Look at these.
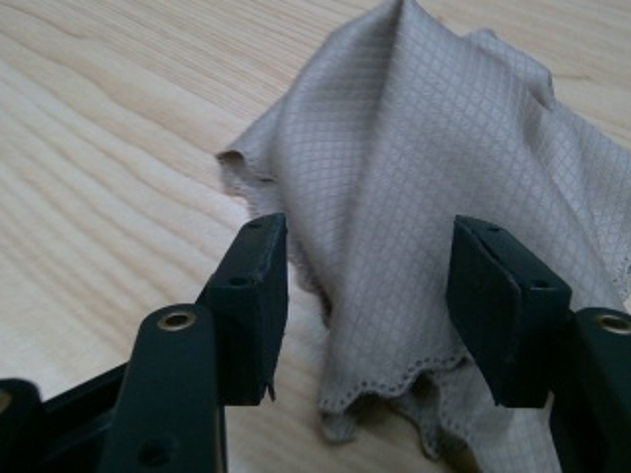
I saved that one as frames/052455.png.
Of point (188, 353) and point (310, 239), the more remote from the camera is point (310, 239).
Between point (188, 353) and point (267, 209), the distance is 2.8 inches.
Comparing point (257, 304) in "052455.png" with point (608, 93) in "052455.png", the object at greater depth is point (608, 93) in "052455.png".
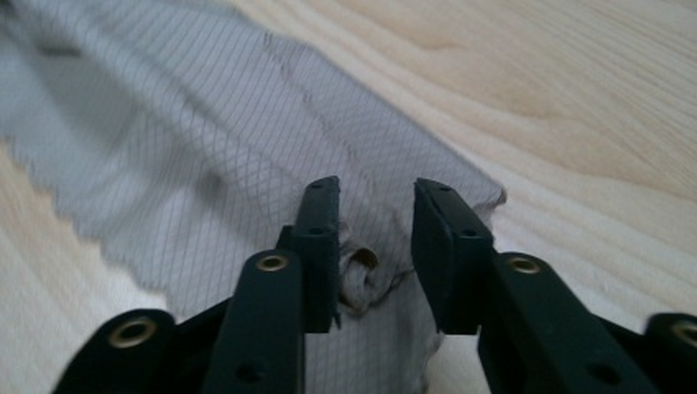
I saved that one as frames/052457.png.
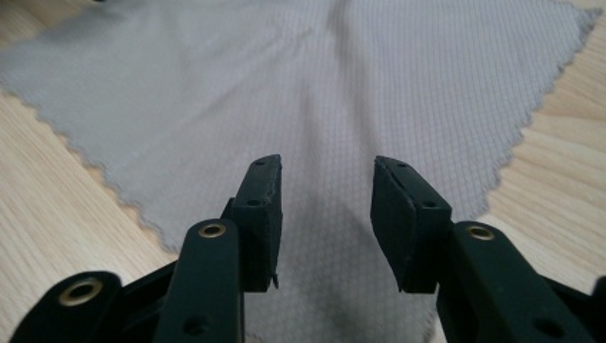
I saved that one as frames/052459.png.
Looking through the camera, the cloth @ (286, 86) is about 6.0 inches away.
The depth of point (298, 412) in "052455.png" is 4.3 inches.
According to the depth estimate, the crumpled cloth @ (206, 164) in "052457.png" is 4.3 inches from the camera.
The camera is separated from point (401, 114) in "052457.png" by 5.0 inches.
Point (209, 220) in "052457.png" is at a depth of 4.0 inches.
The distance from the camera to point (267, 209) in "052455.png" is 5.1 inches.
